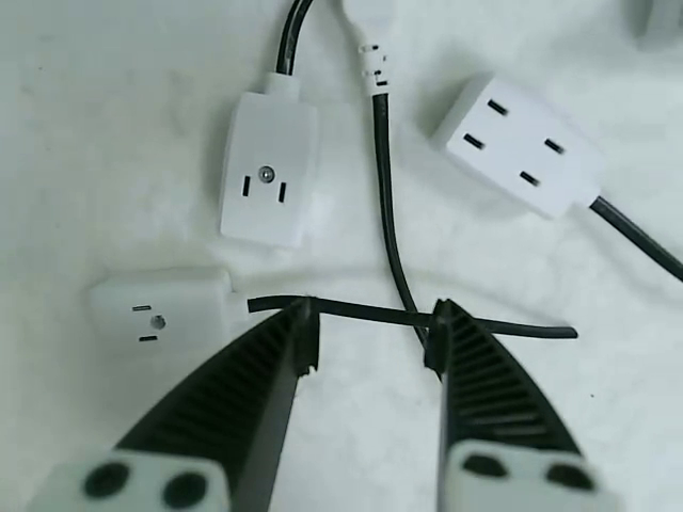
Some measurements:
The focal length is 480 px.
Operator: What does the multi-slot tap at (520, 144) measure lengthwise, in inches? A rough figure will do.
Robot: approximately 2 in
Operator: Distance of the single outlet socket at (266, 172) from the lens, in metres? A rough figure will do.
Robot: approximately 0.16 m
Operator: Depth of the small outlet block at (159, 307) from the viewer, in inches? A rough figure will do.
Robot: approximately 7 in
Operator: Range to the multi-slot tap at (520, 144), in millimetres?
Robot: approximately 152 mm
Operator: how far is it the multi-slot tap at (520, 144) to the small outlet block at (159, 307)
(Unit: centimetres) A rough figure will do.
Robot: approximately 13 cm
